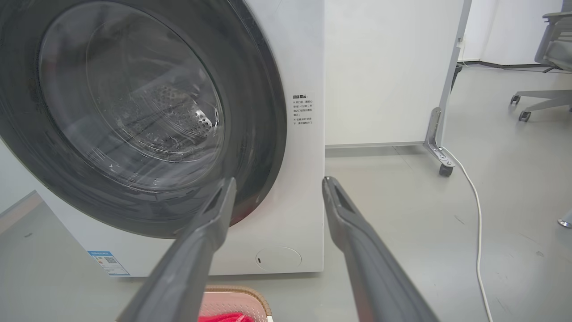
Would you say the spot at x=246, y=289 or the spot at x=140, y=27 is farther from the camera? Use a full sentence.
Of the spot at x=246, y=289 and the spot at x=140, y=27, the more remote from the camera is the spot at x=246, y=289.

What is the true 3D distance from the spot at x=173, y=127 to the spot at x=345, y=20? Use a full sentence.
The real-world distance between the spot at x=173, y=127 and the spot at x=345, y=20 is approximately 0.692 metres.

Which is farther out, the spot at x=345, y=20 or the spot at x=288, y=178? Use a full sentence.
From the camera's viewpoint, the farther of the spot at x=345, y=20 and the spot at x=288, y=178 is the spot at x=345, y=20.

